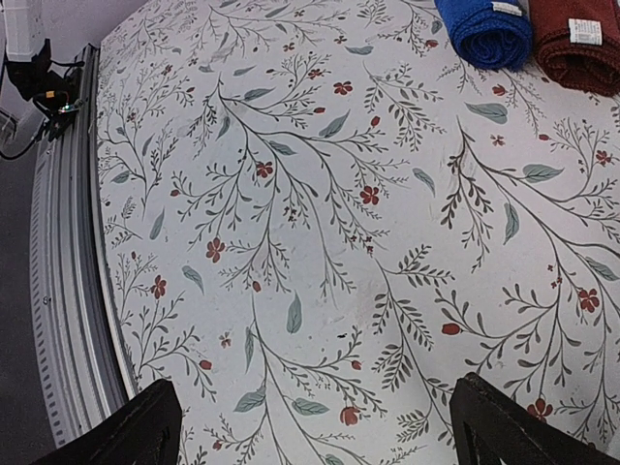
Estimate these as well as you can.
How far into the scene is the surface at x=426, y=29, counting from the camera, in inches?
10.1
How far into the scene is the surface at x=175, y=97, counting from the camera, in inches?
13.2
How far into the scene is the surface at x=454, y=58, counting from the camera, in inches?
9.3
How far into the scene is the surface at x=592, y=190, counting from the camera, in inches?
6.6
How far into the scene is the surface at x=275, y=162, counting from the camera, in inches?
10.1
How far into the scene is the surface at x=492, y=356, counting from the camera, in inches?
6.4
